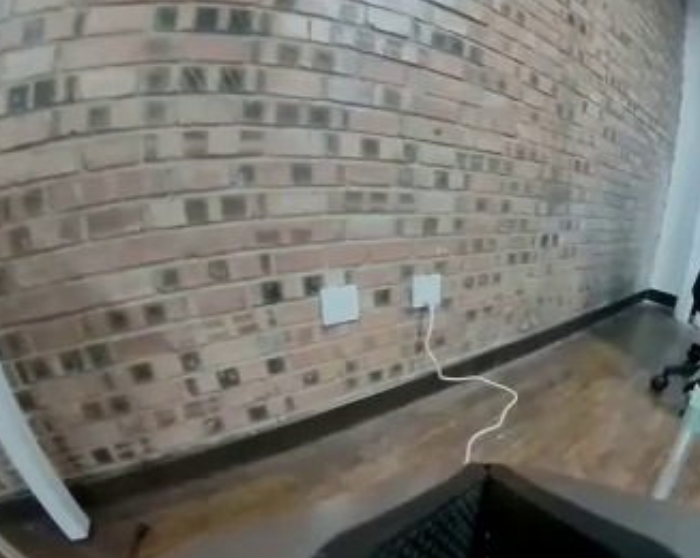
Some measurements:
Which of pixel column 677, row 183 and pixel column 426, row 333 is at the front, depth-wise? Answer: pixel column 426, row 333
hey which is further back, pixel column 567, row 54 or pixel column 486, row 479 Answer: pixel column 567, row 54
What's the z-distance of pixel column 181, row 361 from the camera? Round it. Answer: 29 inches
